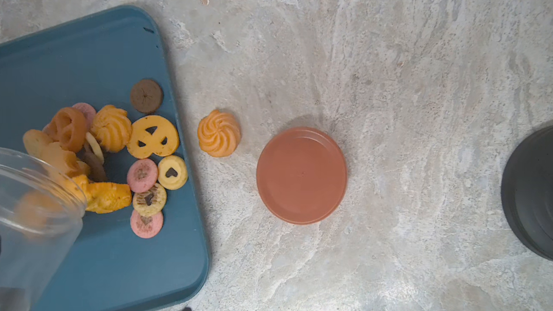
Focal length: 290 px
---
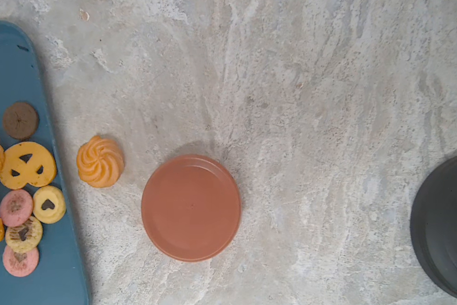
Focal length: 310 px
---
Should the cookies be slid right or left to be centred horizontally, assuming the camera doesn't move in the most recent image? right
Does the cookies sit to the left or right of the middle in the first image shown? left
